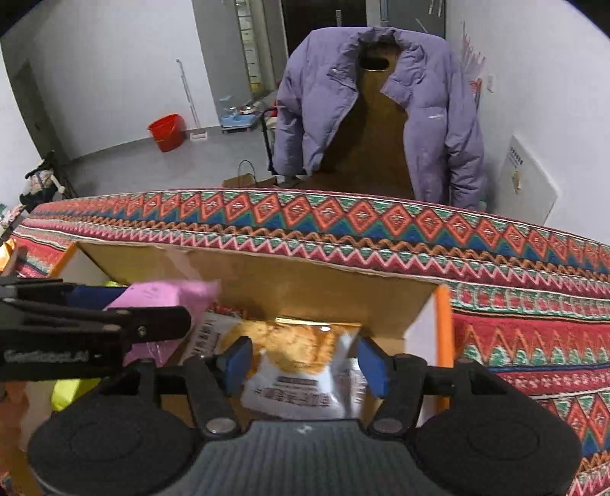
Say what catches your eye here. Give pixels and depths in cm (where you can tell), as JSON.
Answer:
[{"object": "pink packet", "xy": [160, 296]}, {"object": "red bucket", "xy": [168, 131], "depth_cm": 215.6}, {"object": "cracker packet", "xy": [301, 366], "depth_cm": 16.8}]

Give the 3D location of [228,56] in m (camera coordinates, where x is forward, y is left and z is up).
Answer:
(2.063, 0.756, 2.115)

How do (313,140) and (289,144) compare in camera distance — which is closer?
(313,140)

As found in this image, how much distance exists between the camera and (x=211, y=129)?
91.29 inches

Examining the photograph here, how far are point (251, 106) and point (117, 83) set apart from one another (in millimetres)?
1500

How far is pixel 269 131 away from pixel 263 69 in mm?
2670

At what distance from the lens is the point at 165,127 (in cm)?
215.0

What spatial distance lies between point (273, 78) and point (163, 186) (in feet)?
8.043

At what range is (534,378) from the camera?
15.9 cm

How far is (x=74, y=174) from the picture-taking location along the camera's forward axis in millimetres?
2502

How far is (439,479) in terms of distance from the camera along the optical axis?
37mm

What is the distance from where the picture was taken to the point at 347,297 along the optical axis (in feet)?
0.583

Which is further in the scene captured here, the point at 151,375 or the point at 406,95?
the point at 406,95

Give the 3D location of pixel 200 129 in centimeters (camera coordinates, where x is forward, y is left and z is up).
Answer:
(232.6, 101.5, 139.7)

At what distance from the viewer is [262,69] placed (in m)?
2.898

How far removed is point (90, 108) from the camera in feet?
6.917

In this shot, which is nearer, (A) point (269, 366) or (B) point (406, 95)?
(A) point (269, 366)

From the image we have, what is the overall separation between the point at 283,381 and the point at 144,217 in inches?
12.03
